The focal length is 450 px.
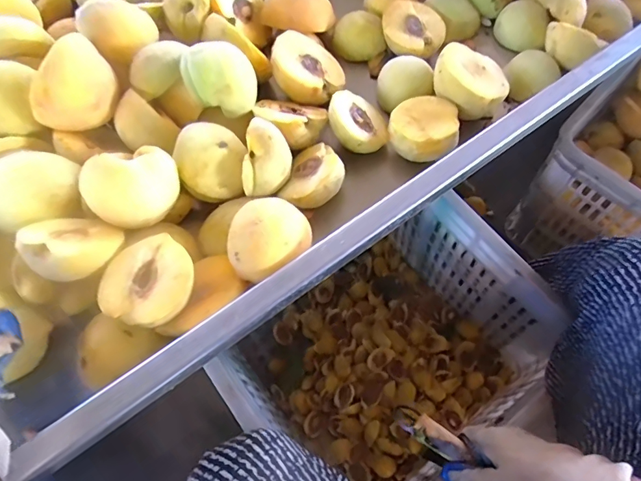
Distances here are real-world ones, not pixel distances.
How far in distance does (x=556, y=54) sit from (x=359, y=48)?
210 millimetres

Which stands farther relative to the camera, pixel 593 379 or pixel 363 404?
pixel 363 404

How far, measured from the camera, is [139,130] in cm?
39.5

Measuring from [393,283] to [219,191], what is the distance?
45.2 cm

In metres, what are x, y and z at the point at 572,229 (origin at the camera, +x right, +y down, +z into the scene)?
(0.408, -0.019, 0.677)

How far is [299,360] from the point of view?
72.4 centimetres

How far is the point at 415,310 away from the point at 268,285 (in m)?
0.456

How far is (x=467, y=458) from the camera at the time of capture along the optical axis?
0.364 metres

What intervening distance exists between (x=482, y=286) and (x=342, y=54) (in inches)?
13.61

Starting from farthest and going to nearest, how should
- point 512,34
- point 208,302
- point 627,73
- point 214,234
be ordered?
point 627,73 > point 512,34 > point 214,234 > point 208,302

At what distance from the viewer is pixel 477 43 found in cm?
51.1

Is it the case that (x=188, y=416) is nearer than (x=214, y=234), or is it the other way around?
(x=214, y=234)

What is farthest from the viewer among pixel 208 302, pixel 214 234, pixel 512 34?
pixel 512 34

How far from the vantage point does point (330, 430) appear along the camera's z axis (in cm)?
62.5

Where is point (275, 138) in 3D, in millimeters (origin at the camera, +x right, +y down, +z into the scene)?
(-35, -83, 373)

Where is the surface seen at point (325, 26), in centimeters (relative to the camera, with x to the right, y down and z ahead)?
(0.7, -23.5, 49.8)

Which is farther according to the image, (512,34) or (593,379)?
(512,34)

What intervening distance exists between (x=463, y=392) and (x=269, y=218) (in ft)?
1.533

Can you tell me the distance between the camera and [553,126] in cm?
72.2

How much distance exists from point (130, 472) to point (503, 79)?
689 mm

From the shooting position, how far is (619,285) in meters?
0.339

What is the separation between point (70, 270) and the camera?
0.336 metres

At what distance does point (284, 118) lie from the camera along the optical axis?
1.300 feet
